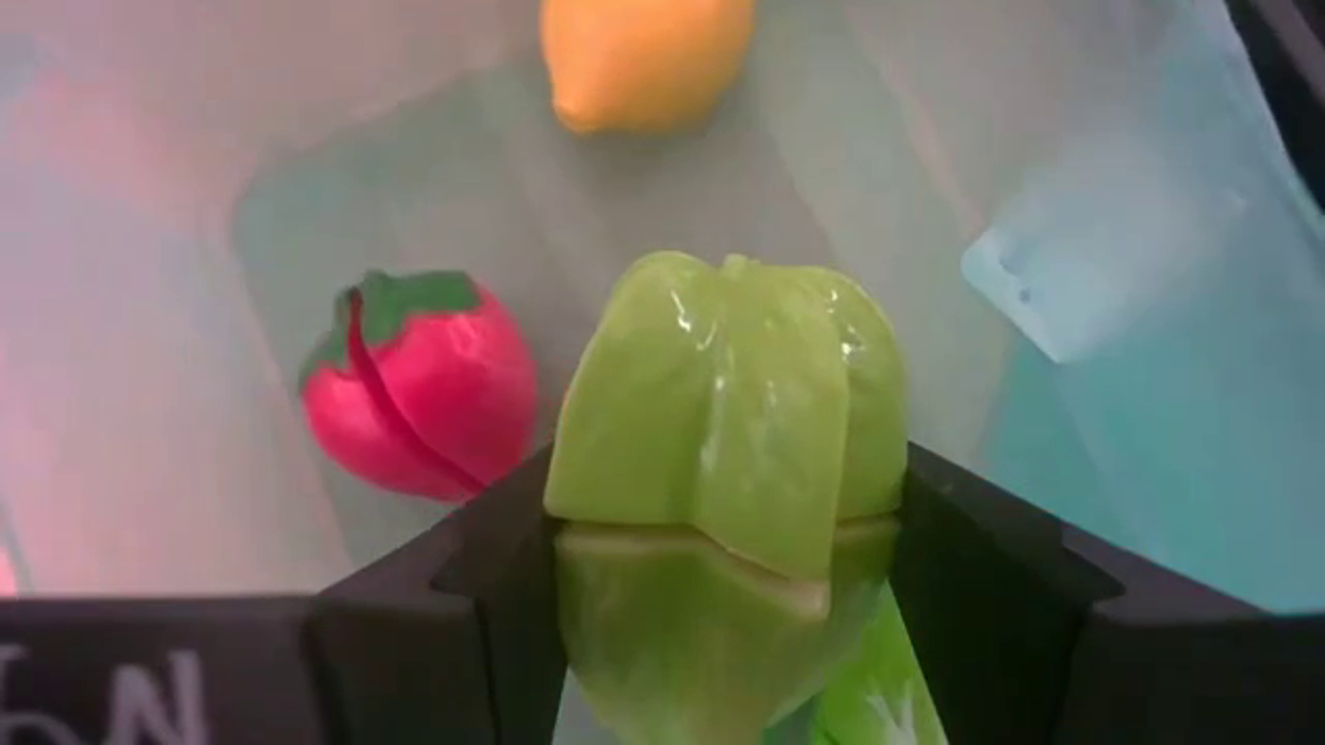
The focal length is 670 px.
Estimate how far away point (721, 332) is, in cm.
8.1
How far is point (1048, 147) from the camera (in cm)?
15.9
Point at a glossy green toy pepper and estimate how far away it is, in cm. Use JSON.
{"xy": [723, 414], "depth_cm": 7.9}
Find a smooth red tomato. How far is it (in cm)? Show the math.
Position in the image: (415, 383)
Edges: (333, 332), (530, 442)
Apparent span = sqrt((530 - 333)^2 + (442 - 332)^2) = 226 px
Physical span: about 4.3 cm
Depth = focal length * physical span / apparent span = 670 * 4.3 / 226 = 12.7 cm
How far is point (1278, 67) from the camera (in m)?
0.149
